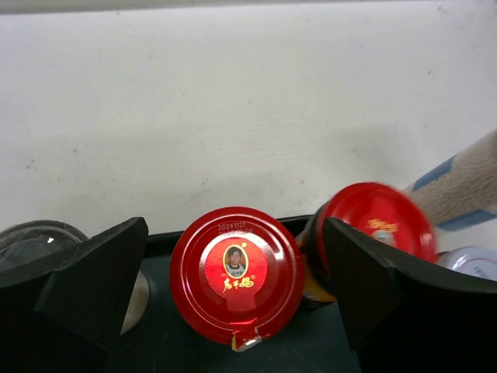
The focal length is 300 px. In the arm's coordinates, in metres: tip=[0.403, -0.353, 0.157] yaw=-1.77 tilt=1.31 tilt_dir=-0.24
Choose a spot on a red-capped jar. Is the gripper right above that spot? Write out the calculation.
Red-capped jar: at (238, 273)
Where the gripper would land: (232, 227)
Offset right in the image ~ 0.003 m
Offset up in the image ~ -0.022 m
Image right, in the arm's axes = (cos(yaw), sin(yaw)) = (cos(-1.77), sin(-1.77)) = (-0.198, -0.980)
Image up, in the arm's axes = (-sin(yaw), cos(yaw)) = (0.980, -0.198)
Move = offset right * image right + offset up * image up = 0.003 * (-0.198, -0.980) + (-0.022) * (0.980, -0.198) = (-0.022, 0.001) m
Goal = tip + move = (0.403, -0.353) + (-0.022, 0.001) = (0.381, -0.352) m
Distance to move = sqrt((-0.022)**2 + 0.001**2) = 0.022 m
Lined up (within 0.02 m)? 0.022 >= 0.02, so no
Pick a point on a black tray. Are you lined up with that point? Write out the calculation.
Black tray: at (167, 342)
Where the gripper would land: (232, 227)
Offset right in the image ~ -0.039 m
Offset up in the image ~ -0.057 m
Image right, in the arm's axes = (cos(yaw), sin(yaw)) = (cos(-1.77), sin(-1.77)) = (-0.198, -0.980)
Image up, in the arm's axes = (-sin(yaw), cos(yaw)) = (0.980, -0.198)
Move = offset right * image right + offset up * image up = -0.039 * (-0.198, -0.980) + (-0.057) * (0.980, -0.198) = (-0.048, 0.050) m
Goal = tip + move = (0.403, -0.353) + (-0.048, 0.050) = (0.355, -0.303) m
Distance to move = sqrt((-0.048)**2 + 0.050**2) = 0.069 m
Lined up (within 0.02 m)? 0.069 >= 0.02, so no
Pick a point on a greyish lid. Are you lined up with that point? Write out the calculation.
Greyish lid: at (30, 236)
Where the gripper would land: (232, 227)
Offset right in the image ~ -0.097 m
Offset up in the image ~ -0.006 m
Image right, in the arm's axes = (cos(yaw), sin(yaw)) = (cos(-1.77), sin(-1.77)) = (-0.198, -0.980)
Image up, in the arm's axes = (-sin(yaw), cos(yaw)) = (0.980, -0.198)
Move = offset right * image right + offset up * image up = -0.097 * (-0.198, -0.980) + (-0.006) * (0.980, -0.198) = (0.013, 0.096) m
Goal = tip + move = (0.403, -0.353) + (0.013, 0.096) = (0.416, -0.257) m
Distance to move = sqrt(0.013**2 + 0.096**2) = 0.097 m
Lined up (within 0.02 m)? 0.097 >= 0.02, so no
